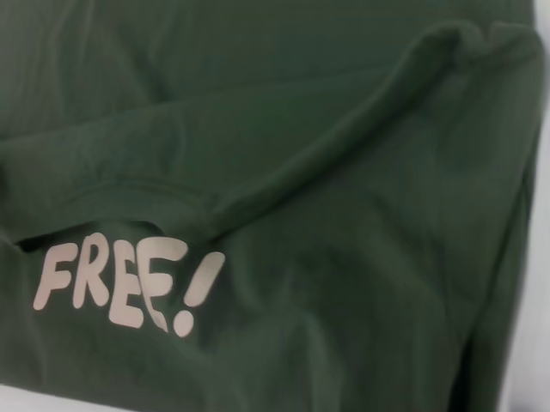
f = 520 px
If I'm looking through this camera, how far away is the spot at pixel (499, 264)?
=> 8.8 inches
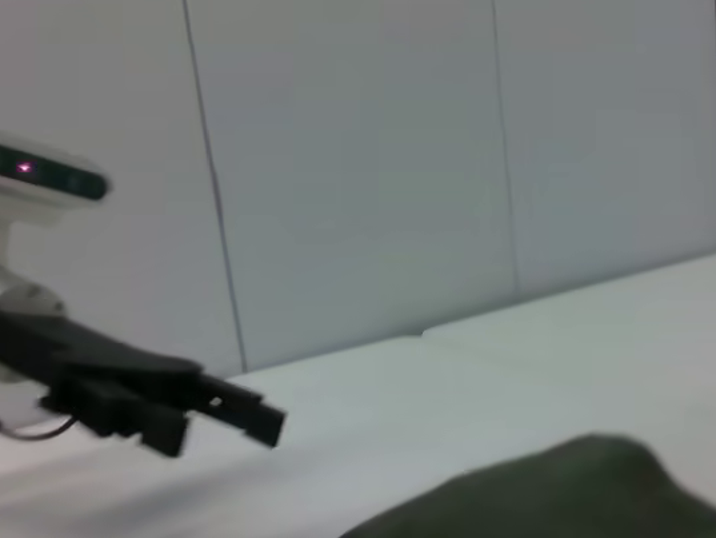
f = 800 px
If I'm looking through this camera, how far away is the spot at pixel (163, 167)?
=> 32.0 inches
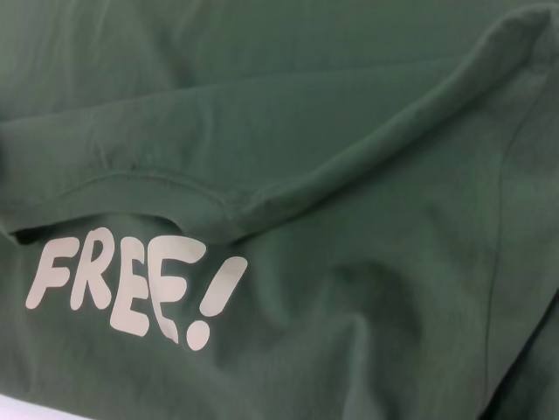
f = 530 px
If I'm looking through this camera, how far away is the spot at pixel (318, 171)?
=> 10.3 inches
